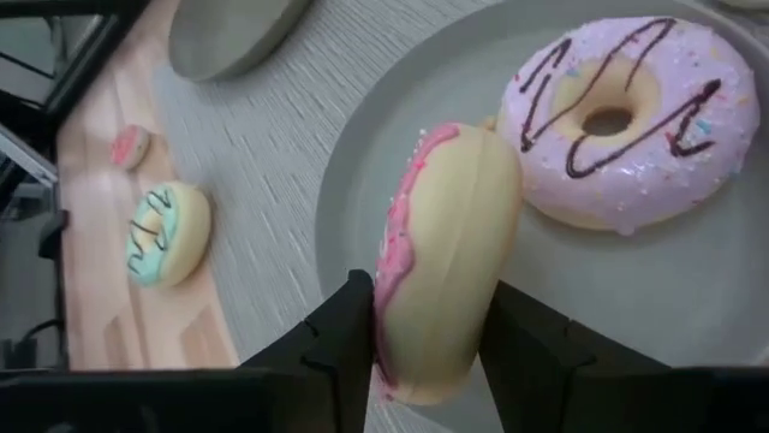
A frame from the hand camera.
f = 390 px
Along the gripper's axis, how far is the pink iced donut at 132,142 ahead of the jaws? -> Roughly 29.2cm
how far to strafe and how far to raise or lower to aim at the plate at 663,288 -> 8.8cm right and 1.5cm down
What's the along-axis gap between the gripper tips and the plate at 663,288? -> Roughly 2.4cm
